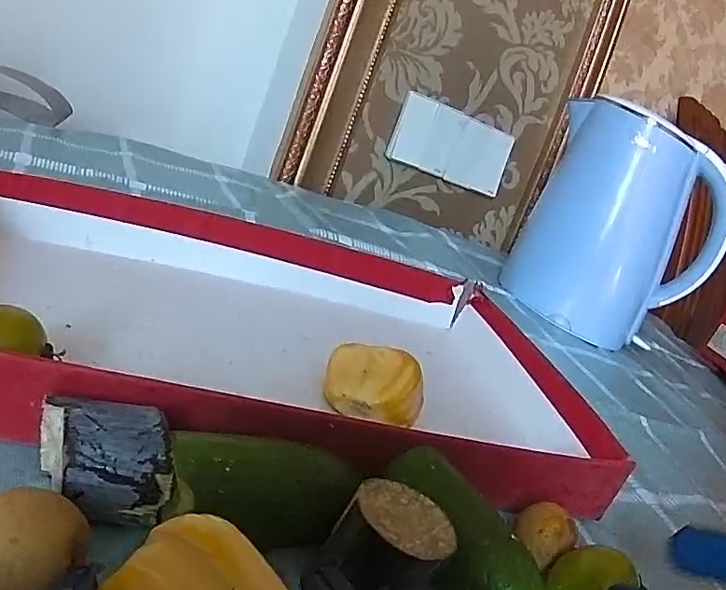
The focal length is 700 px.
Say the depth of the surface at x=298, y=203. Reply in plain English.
The distance from the camera to the surface at x=298, y=203 comes out to 0.670 metres.
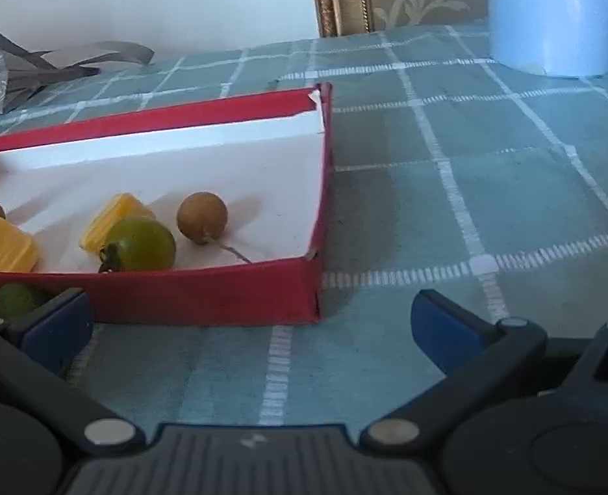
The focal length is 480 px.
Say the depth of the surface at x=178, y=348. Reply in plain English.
The distance from the camera to the surface at x=178, y=348 comes out to 0.197 metres.
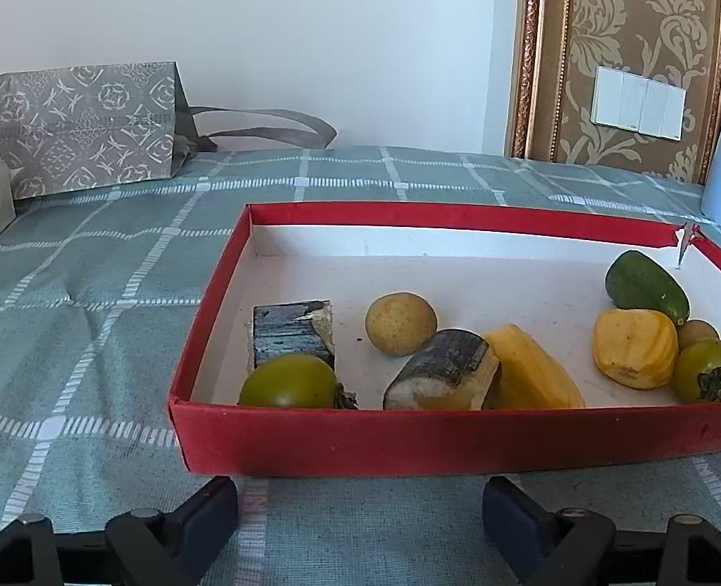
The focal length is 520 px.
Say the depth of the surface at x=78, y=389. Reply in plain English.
The distance from the camera to the surface at x=78, y=389 comes out to 0.201 metres.
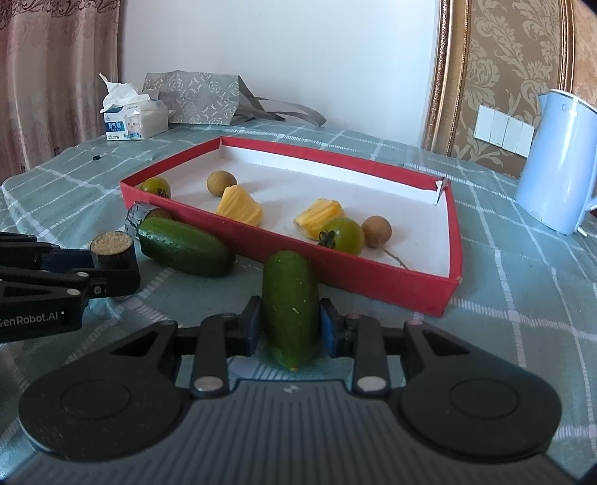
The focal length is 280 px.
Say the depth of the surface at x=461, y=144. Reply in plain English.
The distance from the camera to the surface at x=461, y=144 comes out to 0.580 metres.
